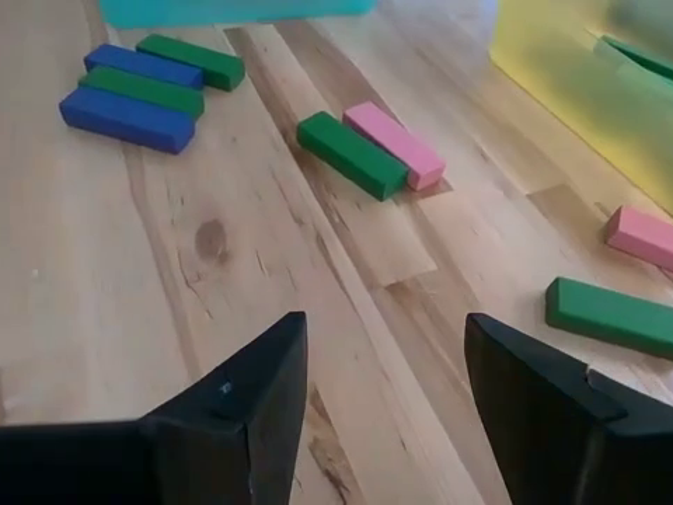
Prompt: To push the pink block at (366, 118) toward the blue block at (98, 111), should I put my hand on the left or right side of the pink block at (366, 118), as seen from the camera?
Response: right

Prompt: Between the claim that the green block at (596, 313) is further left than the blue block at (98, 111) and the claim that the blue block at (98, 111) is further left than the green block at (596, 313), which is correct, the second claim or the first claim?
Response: the second claim

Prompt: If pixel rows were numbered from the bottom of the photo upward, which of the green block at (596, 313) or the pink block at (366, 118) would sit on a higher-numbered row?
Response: the pink block

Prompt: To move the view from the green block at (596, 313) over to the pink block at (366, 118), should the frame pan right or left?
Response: left

